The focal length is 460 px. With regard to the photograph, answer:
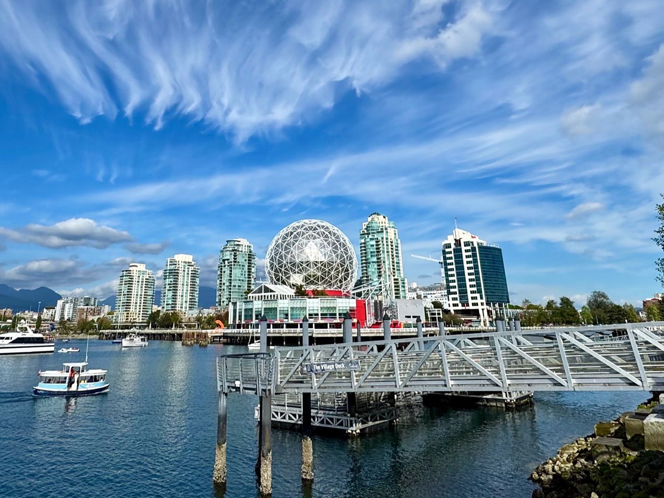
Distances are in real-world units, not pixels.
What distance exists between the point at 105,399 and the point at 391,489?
124 ft

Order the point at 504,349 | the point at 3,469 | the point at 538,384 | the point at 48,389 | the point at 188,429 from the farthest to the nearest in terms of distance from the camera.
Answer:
the point at 48,389 > the point at 188,429 > the point at 3,469 > the point at 504,349 > the point at 538,384

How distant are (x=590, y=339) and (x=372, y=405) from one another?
2454 centimetres

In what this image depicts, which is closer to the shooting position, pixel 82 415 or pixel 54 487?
pixel 54 487

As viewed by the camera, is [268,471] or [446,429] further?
[446,429]

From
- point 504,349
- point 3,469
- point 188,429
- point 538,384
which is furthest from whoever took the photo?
point 188,429

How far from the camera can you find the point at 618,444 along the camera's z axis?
84.8ft

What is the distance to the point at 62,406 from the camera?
151 feet

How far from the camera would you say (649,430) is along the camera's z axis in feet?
75.2

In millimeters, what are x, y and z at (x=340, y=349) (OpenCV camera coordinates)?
(323, 4947, 23552)

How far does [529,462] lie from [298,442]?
14200mm

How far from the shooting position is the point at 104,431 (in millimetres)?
36324

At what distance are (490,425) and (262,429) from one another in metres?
23.3

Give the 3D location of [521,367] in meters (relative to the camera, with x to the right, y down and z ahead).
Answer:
(7.08, 4.41, 18.62)

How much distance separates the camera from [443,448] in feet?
106

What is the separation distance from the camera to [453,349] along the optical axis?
18.2m

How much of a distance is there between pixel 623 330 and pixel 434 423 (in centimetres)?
2538

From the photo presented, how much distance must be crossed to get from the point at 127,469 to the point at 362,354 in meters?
16.2

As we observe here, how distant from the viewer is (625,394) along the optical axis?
5725cm

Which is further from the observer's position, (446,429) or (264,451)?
(446,429)

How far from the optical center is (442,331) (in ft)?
154

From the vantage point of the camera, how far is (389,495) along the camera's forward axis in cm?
2402

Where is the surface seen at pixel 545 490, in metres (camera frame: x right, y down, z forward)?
(9.83, 11.23, 23.59)
